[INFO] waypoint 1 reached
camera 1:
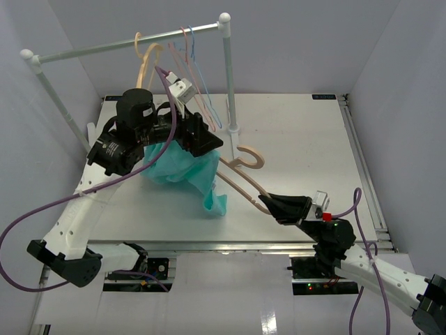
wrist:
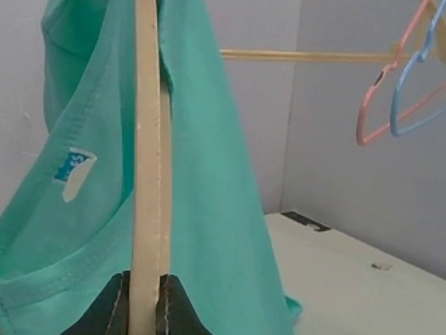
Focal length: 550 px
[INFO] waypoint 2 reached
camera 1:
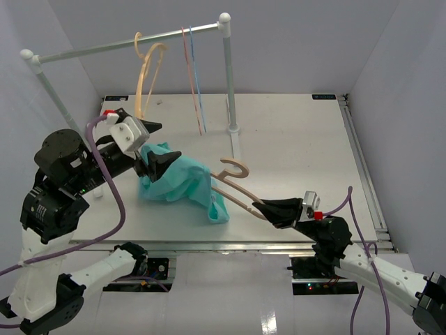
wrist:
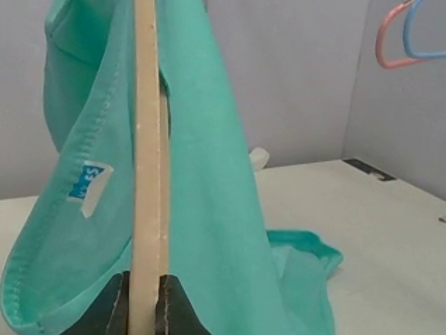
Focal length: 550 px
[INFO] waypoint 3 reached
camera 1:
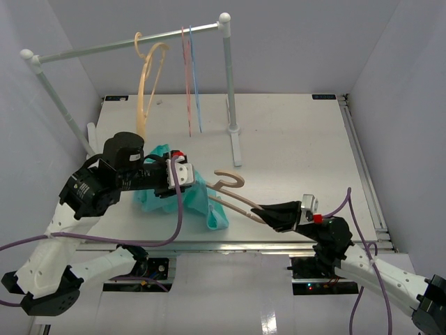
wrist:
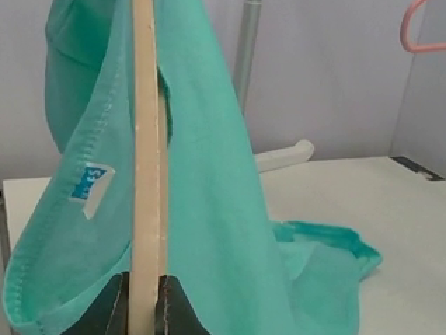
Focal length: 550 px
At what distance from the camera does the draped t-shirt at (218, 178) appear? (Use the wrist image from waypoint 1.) 0.204 m.
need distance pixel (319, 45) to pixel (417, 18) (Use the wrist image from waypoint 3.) 0.184 m.
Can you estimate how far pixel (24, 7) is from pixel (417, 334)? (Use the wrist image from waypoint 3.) 0.617 m.
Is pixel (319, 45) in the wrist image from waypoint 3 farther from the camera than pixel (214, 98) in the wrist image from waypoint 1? Yes.
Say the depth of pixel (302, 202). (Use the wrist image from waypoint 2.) 0.840 m.
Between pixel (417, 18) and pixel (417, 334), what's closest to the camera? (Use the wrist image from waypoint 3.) Pixel (417, 334).
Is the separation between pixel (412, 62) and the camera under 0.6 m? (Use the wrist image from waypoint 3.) No.
